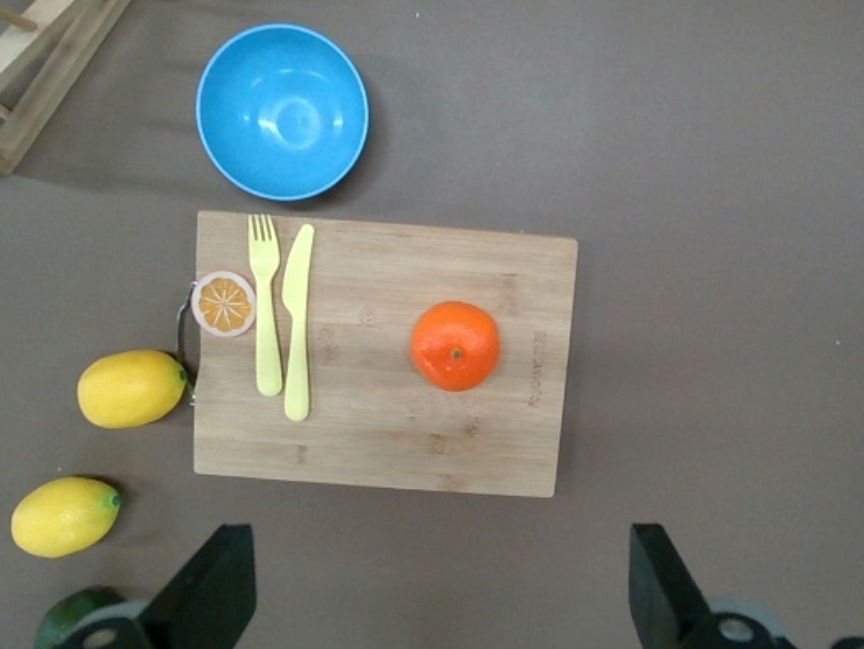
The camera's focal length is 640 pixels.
Operator: To bring the cutting board at <382, 429> into line with the stationary gripper, toward which side of the picture should it be moved?
(1) left
(2) right
Robot: 2
Operator: Is the distance from the gripper's pointing line to the orange at <455, 346> at most 3 centimeters?
(1) No
(2) Yes
Robot: 2
Operator: Would the gripper fingertips overshoot the orange at <455, 346> given a forward move of 74 centimeters?
(1) Yes
(2) No
Robot: 1
